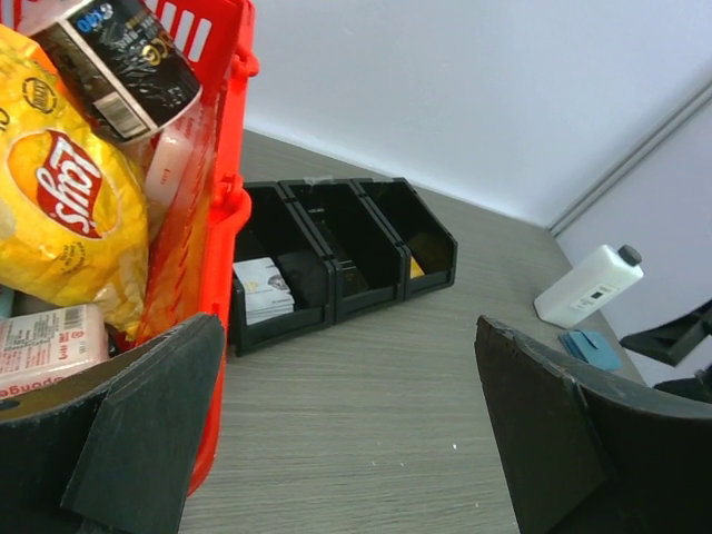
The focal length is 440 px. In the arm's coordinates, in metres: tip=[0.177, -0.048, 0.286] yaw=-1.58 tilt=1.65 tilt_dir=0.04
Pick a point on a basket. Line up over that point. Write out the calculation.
Basket: at (214, 30)
Spot straight below the gripper: (178, 527)
Error right in the picture ~ -0.109 m (as if seen from straight overhead; perspective puts the point's pixel right of the landing spot)
Error up in the picture ~ 0.358 m
Picture right, in the arm's axes = (cos(yaw), sin(yaw)) = (cos(-1.58), sin(-1.58)) = (-0.009, -1.000)
Picture up, in the arm's axes = (-sin(yaw), cos(yaw)) = (1.000, -0.009)
Move = error right * picture right + error up * picture up = -0.109 * (-0.009, -1.000) + 0.358 * (1.000, -0.009) = (0.359, 0.106) m
Goal = tip + move = (0.177, -0.048) + (0.359, 0.106) = (0.536, 0.058) m
Length of the move = sqrt(0.359**2 + 0.106**2) = 0.374 m
Already lined up (within 0.02 m)? 0.374 >= 0.02, so no
